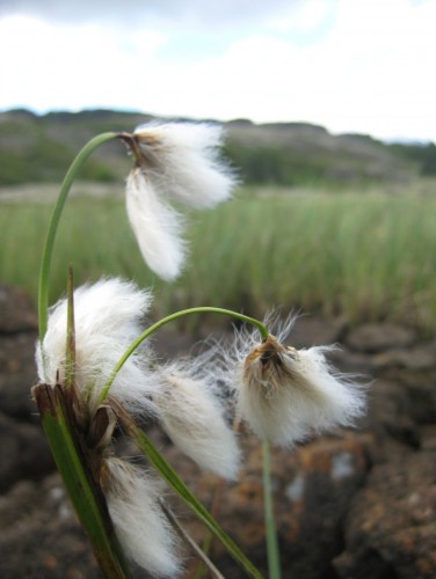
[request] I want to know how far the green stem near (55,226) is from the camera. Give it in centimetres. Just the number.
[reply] 21.8
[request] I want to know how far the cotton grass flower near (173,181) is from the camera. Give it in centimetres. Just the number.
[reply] 25.5
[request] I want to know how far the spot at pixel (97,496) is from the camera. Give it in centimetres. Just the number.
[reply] 21.4
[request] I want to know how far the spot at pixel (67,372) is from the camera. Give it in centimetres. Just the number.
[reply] 21.6
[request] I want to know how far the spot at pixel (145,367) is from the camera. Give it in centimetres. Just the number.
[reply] 22.6
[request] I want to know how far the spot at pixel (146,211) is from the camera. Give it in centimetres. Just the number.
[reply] 25.0
